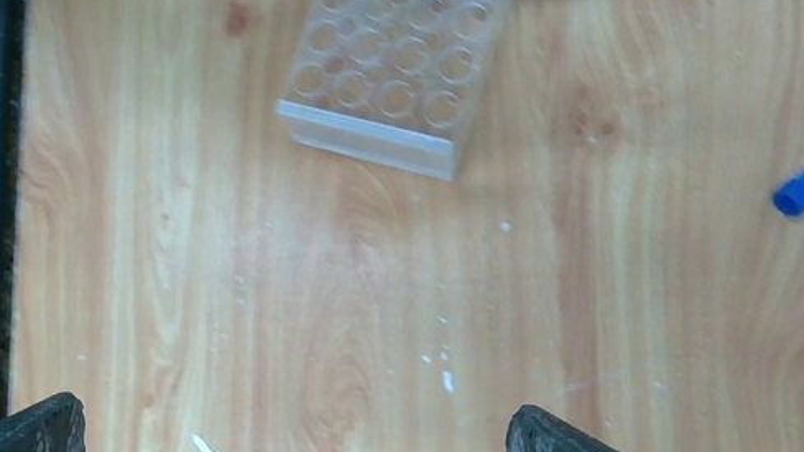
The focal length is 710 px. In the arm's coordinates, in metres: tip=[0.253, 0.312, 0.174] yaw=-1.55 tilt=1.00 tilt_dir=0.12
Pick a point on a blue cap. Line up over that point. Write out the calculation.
Blue cap: at (796, 198)
Going straight down, the gripper lands at: (369, 412)
Gap right in the picture ≈ 0.166 m
Gap up in the picture ≈ 0.080 m
Picture right, in the arm's axes = (cos(yaw), sin(yaw)) = (cos(-1.55), sin(-1.55)) = (0.021, -1.000)
Picture up, in the arm's axes = (-sin(yaw), cos(yaw)) = (1.000, 0.021)
Move = gap right × picture right + gap up × picture up = 0.166 × (0.021, -1.000) + 0.080 × (1.000, 0.021) = (0.083, -0.164) m
Target = tip + move = (0.253, 0.312) + (0.083, -0.164) = (0.336, 0.148) m
Length of the move = √(0.083² + (-0.164)²) = 0.184 m
Lined up to begin with (within 0.02 m)? 0.184 ≥ 0.02, so no
